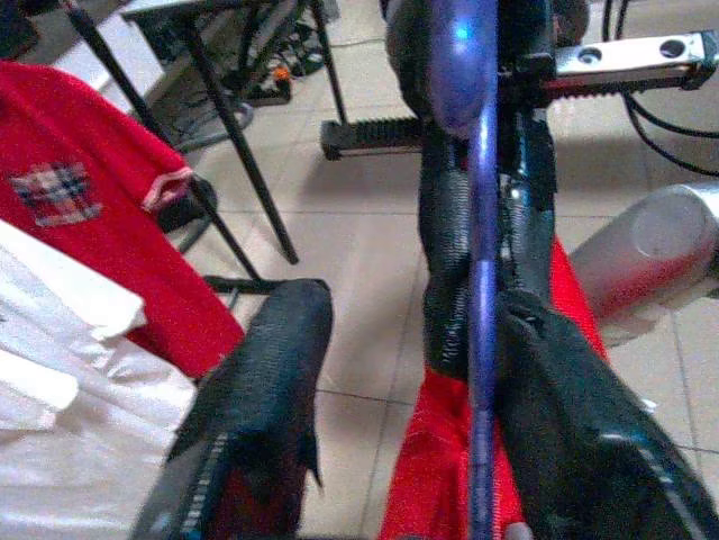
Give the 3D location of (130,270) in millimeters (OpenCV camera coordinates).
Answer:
(-381, 1, 734)

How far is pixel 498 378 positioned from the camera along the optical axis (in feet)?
0.27

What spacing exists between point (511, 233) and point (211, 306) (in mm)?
814

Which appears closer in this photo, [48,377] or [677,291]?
[677,291]

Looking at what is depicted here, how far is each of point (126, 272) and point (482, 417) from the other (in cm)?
76.4

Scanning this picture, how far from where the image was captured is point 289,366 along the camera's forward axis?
69 millimetres

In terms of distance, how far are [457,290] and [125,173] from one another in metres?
0.68

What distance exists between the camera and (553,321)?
78 millimetres

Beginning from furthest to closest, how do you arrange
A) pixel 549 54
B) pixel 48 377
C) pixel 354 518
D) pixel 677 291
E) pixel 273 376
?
1. pixel 354 518
2. pixel 48 377
3. pixel 677 291
4. pixel 549 54
5. pixel 273 376

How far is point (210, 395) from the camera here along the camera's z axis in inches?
2.46

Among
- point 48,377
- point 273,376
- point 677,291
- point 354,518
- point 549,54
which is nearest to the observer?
point 273,376

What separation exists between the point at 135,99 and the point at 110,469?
0.62 metres

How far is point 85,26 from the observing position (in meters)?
0.69

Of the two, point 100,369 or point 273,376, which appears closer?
point 273,376

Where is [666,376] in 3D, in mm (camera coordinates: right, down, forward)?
(582, 205, 871)

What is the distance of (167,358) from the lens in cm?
82.1

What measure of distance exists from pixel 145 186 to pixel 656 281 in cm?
65.5

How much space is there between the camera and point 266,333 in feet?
0.24

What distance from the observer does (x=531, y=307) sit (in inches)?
3.22

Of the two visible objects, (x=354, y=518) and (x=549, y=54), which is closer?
(x=549, y=54)

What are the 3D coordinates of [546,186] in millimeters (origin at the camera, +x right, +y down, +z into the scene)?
(51, -23, 127)

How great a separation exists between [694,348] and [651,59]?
0.97 meters

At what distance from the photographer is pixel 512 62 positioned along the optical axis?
11.9cm
